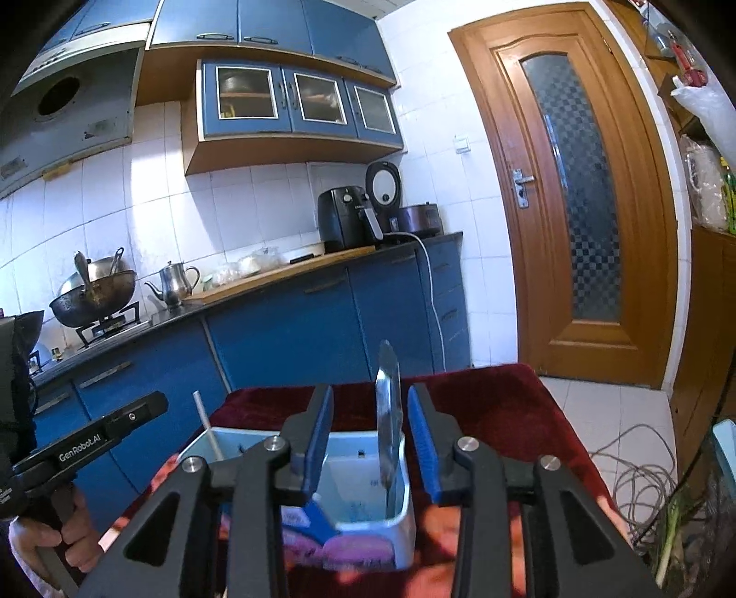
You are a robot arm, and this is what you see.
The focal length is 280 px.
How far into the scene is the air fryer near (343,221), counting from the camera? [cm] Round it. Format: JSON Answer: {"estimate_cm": 111}
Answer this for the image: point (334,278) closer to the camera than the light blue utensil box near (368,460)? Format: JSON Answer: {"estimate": false}
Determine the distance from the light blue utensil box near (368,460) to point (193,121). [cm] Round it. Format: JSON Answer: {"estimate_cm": 114}
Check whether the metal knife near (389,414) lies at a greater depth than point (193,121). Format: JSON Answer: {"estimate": false}
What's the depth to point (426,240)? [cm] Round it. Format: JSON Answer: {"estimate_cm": 116}
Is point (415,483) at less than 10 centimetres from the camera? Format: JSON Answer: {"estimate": false}
